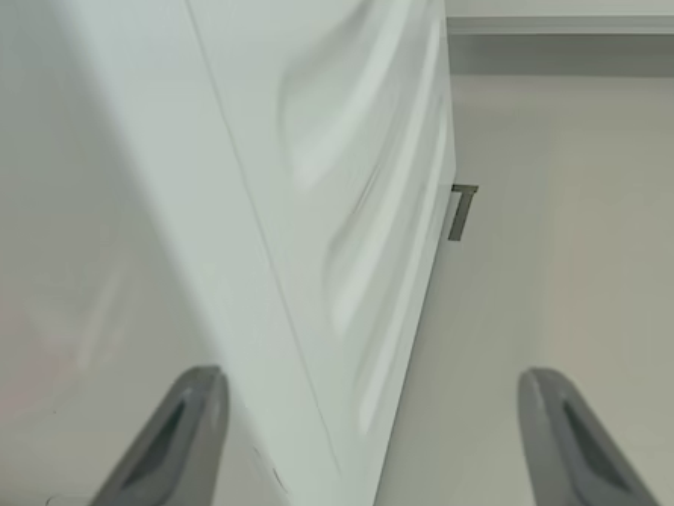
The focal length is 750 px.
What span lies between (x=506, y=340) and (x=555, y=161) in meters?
0.25

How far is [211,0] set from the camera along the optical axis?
259 mm

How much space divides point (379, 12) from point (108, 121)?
289 millimetres

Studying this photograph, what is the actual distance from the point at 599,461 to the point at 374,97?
1.236 feet

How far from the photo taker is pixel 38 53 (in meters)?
0.20

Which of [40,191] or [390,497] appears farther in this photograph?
[390,497]

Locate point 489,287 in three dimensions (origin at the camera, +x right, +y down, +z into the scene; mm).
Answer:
(134, 29, 667)

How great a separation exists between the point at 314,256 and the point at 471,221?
0.40 meters

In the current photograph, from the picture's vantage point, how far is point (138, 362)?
0.940 feet

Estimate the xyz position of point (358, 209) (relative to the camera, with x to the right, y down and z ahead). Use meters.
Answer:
(0.011, -0.025, 0.434)

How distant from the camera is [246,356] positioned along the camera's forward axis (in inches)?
11.52

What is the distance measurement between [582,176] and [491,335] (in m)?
0.23

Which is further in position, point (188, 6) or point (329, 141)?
point (329, 141)

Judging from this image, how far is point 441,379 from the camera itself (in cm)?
59.6

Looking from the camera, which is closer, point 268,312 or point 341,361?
point 268,312

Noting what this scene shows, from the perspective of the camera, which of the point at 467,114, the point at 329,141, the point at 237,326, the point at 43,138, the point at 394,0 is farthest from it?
the point at 467,114

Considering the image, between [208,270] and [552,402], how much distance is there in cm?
17.4

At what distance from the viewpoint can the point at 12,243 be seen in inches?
9.93

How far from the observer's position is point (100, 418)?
32.3 centimetres

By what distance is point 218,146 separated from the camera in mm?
266

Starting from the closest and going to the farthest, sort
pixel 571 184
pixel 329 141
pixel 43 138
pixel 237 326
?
pixel 43 138 → pixel 237 326 → pixel 329 141 → pixel 571 184

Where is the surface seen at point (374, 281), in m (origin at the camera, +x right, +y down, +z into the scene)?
(0.022, 0.017, 0.467)

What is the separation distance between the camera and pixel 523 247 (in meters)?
0.70
